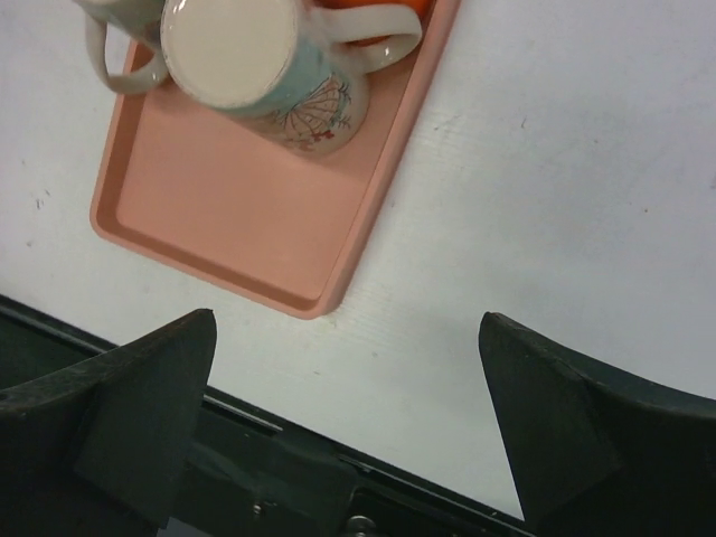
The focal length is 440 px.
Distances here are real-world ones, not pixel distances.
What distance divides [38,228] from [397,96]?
373 millimetres

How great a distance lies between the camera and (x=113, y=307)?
16.95 inches

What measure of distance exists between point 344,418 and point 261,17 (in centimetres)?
32.3

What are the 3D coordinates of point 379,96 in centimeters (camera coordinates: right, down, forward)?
(1.9, -13.1, 33.8)

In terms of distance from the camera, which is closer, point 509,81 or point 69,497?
point 69,497

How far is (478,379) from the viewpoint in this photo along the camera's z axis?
0.371m

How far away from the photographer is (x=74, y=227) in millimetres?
425

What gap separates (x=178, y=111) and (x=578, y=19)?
0.321 m

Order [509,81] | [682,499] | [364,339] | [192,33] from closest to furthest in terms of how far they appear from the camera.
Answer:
[682,499] → [192,33] → [509,81] → [364,339]

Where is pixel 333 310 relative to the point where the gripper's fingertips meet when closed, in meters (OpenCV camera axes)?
(-0.016, 0.019, 0.234)

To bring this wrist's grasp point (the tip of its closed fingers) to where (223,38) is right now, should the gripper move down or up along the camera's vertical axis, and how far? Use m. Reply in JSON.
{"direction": "up", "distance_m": 0.130}

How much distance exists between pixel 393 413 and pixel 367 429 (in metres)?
0.029

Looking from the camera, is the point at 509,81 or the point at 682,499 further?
the point at 509,81

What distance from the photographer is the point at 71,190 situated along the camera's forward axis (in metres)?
0.419

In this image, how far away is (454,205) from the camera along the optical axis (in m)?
0.352

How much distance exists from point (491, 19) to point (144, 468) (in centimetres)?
35.7

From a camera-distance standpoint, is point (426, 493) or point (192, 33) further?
point (426, 493)

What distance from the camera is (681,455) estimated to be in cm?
5.9

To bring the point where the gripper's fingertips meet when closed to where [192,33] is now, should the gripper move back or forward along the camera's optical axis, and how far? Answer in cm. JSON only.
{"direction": "forward", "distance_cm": 6.6}

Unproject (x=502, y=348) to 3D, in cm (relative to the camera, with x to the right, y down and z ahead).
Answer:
(4.3, 2.4, 12.8)

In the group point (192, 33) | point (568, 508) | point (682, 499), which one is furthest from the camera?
point (192, 33)

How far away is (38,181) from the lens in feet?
1.394

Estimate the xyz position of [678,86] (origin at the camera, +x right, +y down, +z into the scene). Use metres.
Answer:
(0.229, -0.128, 0.309)

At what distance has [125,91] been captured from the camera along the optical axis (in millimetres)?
339

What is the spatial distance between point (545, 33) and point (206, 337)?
32.5 centimetres

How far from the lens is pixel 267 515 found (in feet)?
1.417

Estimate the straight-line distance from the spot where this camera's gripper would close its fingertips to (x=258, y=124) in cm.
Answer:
14.9
